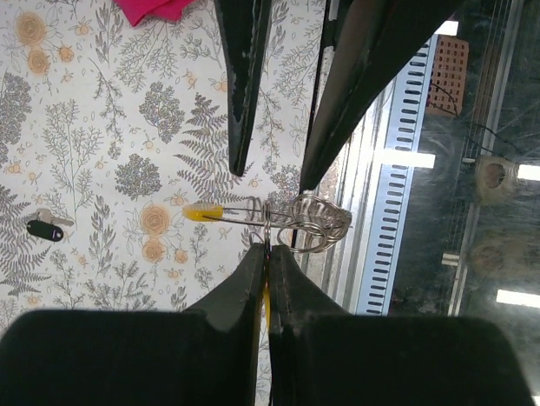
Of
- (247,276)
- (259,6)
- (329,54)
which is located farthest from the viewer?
(329,54)

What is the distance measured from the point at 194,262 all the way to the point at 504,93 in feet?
1.418

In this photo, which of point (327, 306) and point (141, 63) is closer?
point (327, 306)

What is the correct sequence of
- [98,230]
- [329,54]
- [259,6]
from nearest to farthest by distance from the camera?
1. [259,6]
2. [329,54]
3. [98,230]

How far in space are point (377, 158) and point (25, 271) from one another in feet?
1.620

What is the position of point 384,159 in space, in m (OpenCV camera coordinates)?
(0.139, -0.053, 0.411)

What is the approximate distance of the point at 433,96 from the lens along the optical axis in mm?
400

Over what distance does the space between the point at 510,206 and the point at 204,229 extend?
38.0 cm

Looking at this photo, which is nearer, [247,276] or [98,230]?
[247,276]

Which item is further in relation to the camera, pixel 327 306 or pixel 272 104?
pixel 272 104

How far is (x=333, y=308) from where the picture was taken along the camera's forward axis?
8.1 centimetres

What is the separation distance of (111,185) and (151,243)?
3.62 inches

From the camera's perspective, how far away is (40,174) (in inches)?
17.62

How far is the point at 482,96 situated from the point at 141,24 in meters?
0.422

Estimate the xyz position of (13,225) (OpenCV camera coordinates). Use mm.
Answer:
(-349, 31, 457)

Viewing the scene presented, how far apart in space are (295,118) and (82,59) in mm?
280

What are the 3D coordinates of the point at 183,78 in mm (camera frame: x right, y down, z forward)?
(-107, -154, 421)

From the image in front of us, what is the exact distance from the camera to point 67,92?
1.424ft

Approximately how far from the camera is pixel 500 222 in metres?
0.406

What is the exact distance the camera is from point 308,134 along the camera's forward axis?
421mm

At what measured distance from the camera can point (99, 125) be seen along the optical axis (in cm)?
43.5

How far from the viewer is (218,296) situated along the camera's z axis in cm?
8.5

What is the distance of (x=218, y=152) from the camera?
42.6 cm
